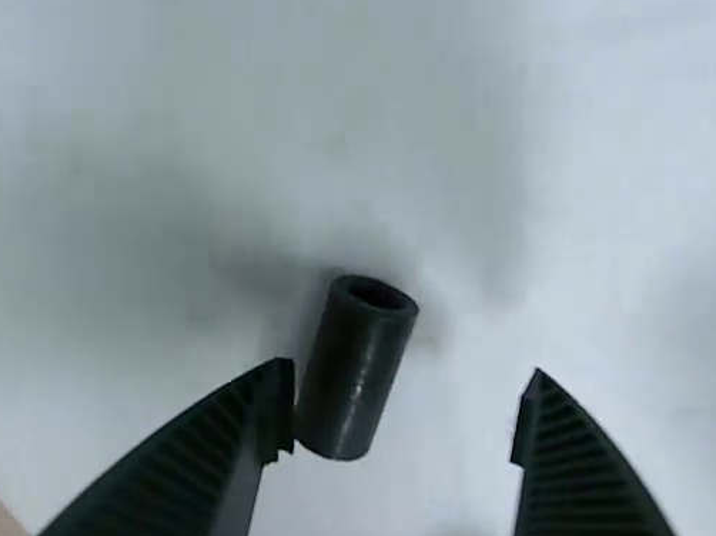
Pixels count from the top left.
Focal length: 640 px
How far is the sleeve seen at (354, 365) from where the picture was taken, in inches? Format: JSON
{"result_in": 4.7}
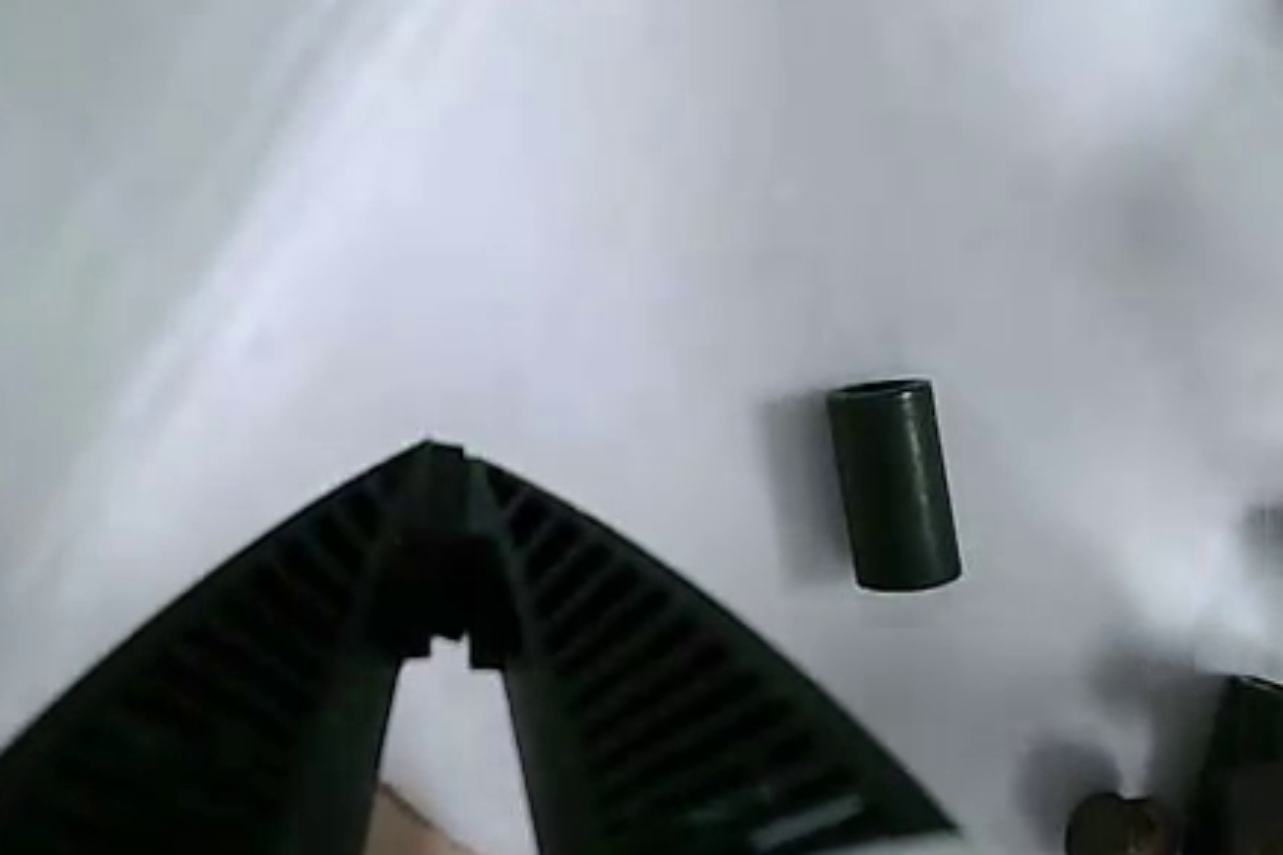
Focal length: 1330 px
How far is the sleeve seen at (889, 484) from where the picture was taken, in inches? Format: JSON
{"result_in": 8.7}
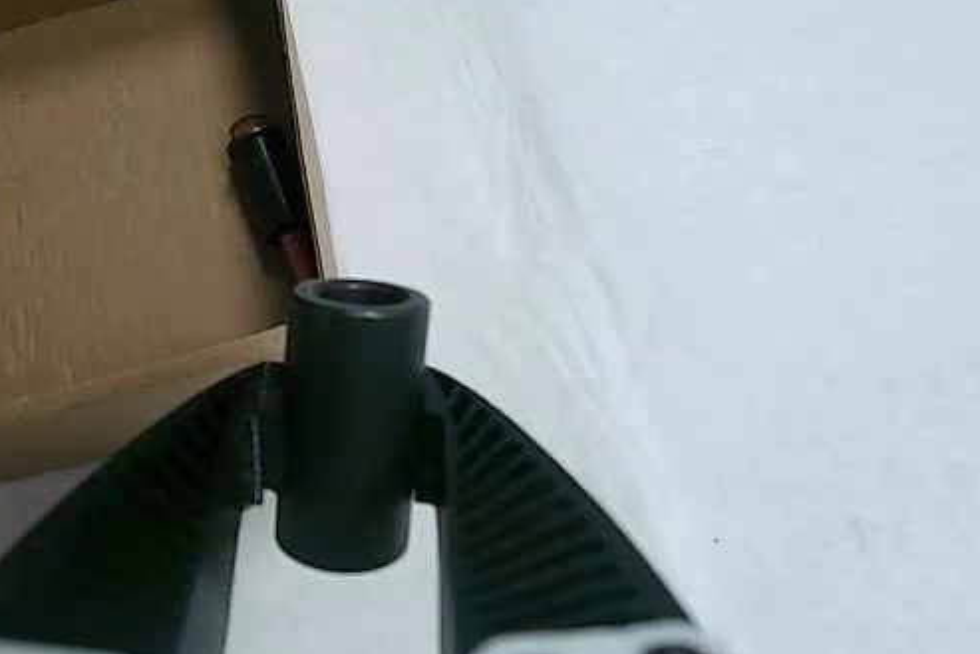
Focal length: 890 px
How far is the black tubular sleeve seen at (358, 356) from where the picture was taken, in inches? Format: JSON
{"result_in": 5.0}
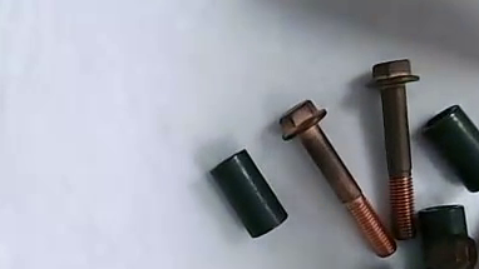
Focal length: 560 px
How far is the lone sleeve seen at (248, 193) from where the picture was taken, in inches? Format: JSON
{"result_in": 8.8}
